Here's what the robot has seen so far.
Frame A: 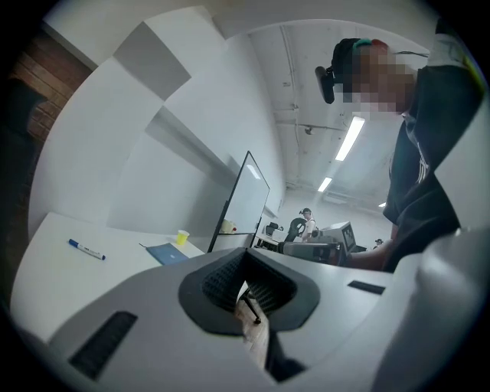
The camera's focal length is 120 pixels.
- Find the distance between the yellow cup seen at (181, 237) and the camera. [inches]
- It's roughly 24.6 inches from the lens.
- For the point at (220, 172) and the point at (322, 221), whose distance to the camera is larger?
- The point at (322, 221) is the more distant one.
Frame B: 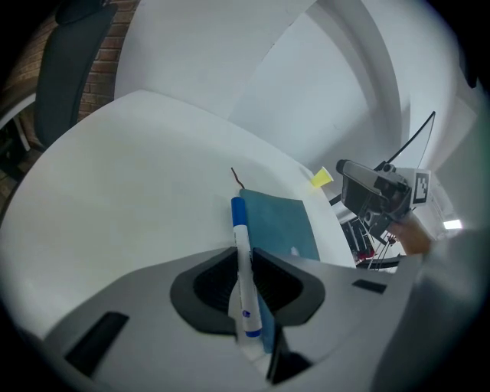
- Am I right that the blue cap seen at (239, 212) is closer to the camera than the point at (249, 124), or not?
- Yes
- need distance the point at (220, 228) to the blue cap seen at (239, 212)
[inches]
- It's about 1.1 inches.
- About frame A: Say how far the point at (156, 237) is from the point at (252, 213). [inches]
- Approximately 48.8 inches.
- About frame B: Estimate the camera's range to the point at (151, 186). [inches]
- 4.3 inches or so.
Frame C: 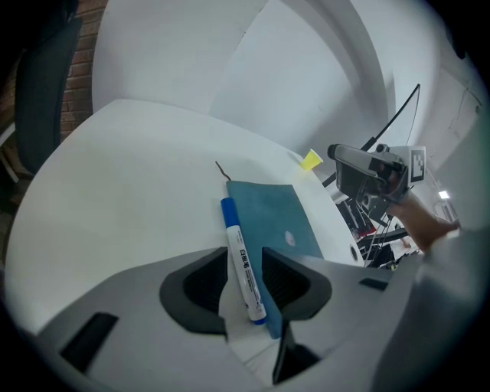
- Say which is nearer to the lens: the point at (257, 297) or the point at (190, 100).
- The point at (257, 297).
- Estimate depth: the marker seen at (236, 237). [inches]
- I'd estimate 5.1 inches.
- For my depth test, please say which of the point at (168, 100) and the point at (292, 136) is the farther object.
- the point at (292, 136)
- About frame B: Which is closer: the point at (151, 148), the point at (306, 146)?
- The nearer one is the point at (151, 148).
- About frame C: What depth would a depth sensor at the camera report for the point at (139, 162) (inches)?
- The point at (139, 162) sits about 4.8 inches away.
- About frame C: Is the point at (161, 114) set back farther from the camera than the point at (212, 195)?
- Yes
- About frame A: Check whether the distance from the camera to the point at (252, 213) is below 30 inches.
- No
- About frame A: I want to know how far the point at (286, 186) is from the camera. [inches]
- Roughly 206.5 inches from the viewpoint.
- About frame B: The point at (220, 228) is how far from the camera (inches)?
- Approximately 5.1 inches.
